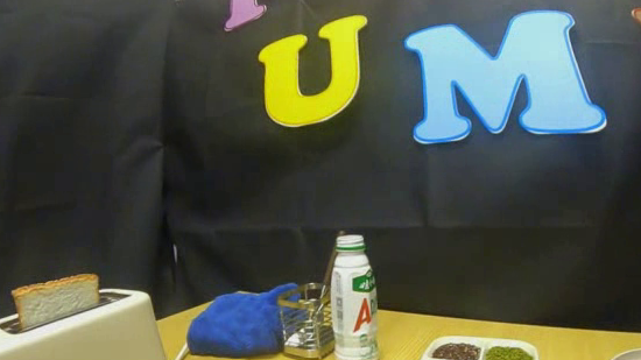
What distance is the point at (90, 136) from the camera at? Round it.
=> Close to 1.01 m.
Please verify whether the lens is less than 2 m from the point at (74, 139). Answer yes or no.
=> yes
